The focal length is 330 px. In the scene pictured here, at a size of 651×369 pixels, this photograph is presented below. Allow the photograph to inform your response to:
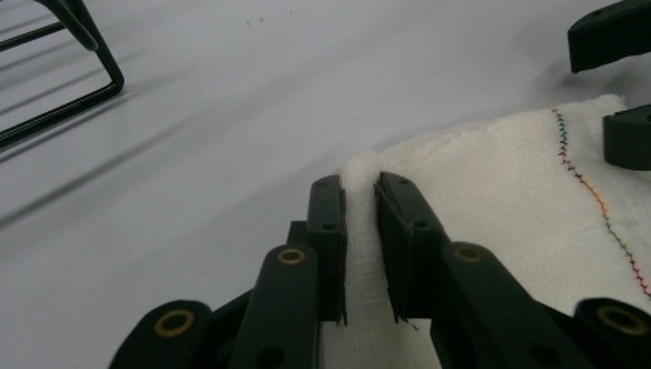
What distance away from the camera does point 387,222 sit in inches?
3.30

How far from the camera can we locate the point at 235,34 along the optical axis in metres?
0.145

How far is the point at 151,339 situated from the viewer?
5.3 cm

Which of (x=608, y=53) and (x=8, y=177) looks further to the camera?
(x=608, y=53)

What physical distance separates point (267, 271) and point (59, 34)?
0.460 feet

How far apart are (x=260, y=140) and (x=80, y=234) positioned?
0.065 metres

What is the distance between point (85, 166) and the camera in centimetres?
11.2

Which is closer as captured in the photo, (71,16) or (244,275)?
(71,16)

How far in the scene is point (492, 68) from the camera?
159mm

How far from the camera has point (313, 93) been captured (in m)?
0.138

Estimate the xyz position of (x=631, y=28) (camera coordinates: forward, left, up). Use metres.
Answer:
(0.138, -0.127, 0.065)

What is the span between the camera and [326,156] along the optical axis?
0.414ft

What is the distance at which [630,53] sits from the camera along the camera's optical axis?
0.146 metres

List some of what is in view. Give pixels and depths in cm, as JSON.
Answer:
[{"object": "cloth", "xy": [493, 202], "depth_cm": 9.8}]

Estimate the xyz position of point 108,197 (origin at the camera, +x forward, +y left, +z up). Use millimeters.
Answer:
(109, 72, -4)

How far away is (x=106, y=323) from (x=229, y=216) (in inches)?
1.78

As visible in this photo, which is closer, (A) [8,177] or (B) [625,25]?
(A) [8,177]
